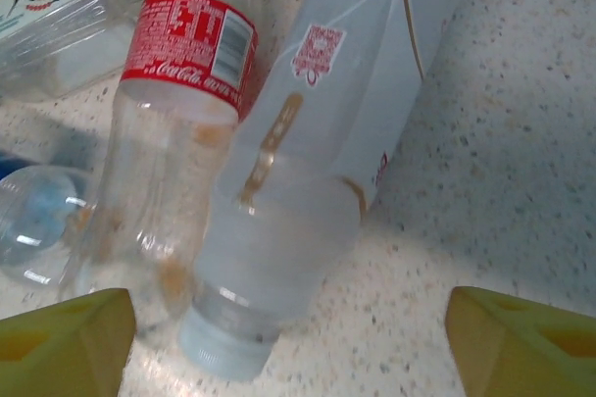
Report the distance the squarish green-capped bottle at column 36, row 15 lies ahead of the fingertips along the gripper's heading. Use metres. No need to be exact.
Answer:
0.15 m more.
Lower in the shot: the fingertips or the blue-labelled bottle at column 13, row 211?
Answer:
The fingertips are lower in the shot.
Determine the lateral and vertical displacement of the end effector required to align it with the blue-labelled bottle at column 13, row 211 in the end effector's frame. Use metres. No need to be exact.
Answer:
Aligning the claw with the blue-labelled bottle at column 13, row 211 in the end effector's frame takes 0.13 m left and 0.03 m down.
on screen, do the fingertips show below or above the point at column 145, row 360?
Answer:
In the image, the fingertips are above the point at column 145, row 360.
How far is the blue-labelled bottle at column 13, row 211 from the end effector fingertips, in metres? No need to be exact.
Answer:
It's 0.16 m.
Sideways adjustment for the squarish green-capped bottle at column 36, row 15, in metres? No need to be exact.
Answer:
0.14 m left to line up with the squarish green-capped bottle at column 36, row 15.
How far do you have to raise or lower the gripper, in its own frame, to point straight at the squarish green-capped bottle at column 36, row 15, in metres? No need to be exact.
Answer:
The up/down move of the end effector in its own frame that lines it up with the squarish green-capped bottle at column 36, row 15 is 0.05 m up.
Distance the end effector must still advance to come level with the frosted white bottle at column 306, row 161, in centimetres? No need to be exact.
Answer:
6 cm from the fingertips.
